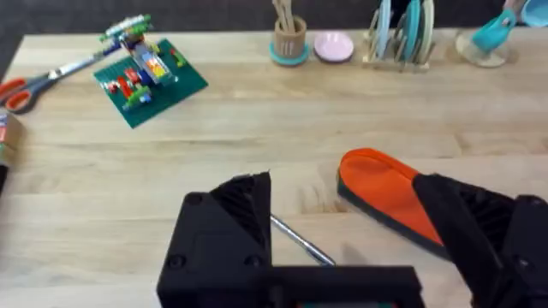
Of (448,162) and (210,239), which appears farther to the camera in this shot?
(448,162)

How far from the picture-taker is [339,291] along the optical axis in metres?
0.089

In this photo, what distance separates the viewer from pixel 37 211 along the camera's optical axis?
476mm

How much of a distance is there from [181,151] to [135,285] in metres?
0.212

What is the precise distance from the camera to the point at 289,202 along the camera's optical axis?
48.5 cm

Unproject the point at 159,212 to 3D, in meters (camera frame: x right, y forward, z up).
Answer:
(-0.171, 0.476, -0.084)

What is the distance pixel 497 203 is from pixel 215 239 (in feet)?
0.404

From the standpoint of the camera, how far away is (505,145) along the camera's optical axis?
0.534 metres

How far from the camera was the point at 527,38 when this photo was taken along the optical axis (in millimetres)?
658

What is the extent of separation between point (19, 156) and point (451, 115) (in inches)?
29.56

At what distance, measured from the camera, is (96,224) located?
0.467 metres

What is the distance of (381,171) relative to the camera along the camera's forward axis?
16.21 inches

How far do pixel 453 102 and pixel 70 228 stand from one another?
678 mm

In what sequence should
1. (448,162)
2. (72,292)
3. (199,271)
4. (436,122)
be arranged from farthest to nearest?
1. (436,122)
2. (448,162)
3. (72,292)
4. (199,271)

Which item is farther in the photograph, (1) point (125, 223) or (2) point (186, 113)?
(2) point (186, 113)

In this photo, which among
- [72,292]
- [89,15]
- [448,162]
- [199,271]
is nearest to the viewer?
[199,271]

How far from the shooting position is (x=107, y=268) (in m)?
0.439

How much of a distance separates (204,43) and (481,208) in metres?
0.616

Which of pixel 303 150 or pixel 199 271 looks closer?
pixel 199 271

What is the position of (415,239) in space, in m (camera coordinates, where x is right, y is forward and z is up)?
(0.211, 0.458, -0.121)

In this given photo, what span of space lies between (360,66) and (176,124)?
1.220 feet

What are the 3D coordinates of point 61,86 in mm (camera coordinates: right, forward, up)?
(-397, 589, 133)

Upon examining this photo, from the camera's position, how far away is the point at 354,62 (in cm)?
62.2
